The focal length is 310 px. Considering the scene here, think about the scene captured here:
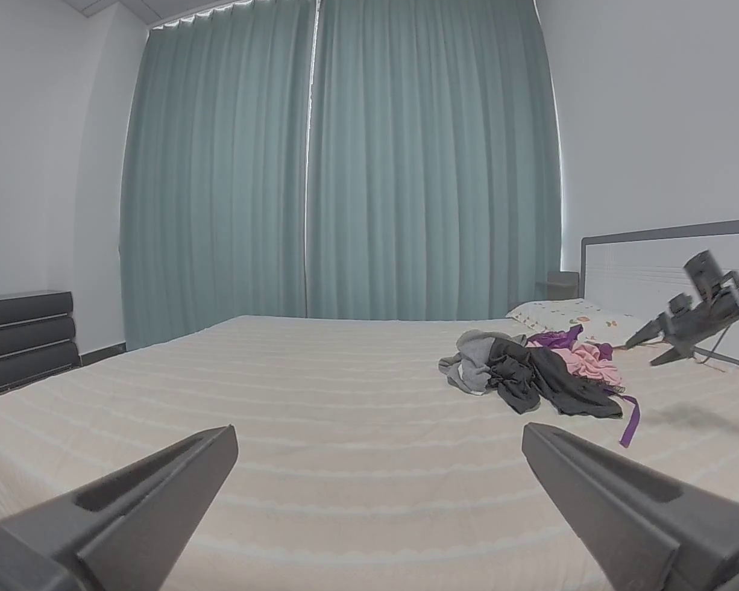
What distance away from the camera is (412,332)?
53.97 inches

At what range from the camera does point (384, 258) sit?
1972 mm

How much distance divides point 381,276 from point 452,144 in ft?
3.22

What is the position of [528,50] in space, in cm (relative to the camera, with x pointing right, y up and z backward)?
(113.0, 174.4, -168.6)

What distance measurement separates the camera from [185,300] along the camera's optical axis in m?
2.17

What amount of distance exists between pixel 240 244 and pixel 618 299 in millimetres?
2268

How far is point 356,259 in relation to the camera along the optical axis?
78.38 inches

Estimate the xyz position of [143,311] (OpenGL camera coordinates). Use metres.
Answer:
(-1.835, -0.144, -2.219)

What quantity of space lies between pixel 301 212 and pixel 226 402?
1552 mm

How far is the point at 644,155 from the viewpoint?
3.225 ft

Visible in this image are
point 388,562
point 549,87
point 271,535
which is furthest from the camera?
point 549,87

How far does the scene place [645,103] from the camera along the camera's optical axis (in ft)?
2.96

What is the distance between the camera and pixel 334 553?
0.941 ft

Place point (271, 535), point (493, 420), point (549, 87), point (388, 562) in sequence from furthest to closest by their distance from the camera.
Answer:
point (549, 87) → point (493, 420) → point (271, 535) → point (388, 562)

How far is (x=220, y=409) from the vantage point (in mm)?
615

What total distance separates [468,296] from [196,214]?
2003 millimetres

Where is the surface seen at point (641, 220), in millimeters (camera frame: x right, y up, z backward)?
(1189, 316, -1061)

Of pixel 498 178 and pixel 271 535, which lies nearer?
pixel 271 535

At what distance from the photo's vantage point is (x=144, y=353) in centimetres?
94.9

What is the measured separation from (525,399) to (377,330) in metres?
0.85

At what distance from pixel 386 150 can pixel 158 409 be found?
6.084 ft

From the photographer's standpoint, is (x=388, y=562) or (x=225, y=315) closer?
(x=388, y=562)

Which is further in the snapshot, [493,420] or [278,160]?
[278,160]
